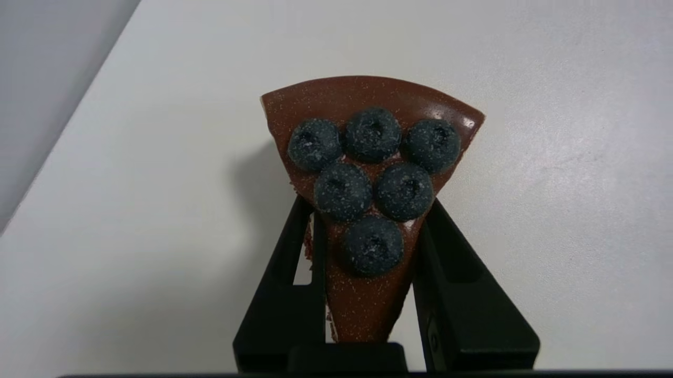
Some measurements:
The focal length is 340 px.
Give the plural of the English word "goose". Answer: Geese
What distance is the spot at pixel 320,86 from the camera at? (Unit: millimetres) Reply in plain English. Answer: Its depth is about 94 mm.
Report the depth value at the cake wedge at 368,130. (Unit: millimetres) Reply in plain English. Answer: About 87 mm from the camera.
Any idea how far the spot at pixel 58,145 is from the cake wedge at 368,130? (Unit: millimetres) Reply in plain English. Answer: Best guess: 181 mm.
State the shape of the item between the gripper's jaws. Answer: It is a wedge, roughly triangular with a curved outer edge.
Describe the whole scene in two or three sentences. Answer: Two black gripper jaws reach up from the bottom of the photo on either side of a brown slice that looks like chocolate cake or tart. Six dark, blueberry-like balls sit on top of it. The surface behind is plain white, with a grey area at the upper left.
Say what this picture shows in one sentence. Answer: A black gripper is around a brown, chocolate-like slice topped with dark blueberry-like balls, over a white surface.
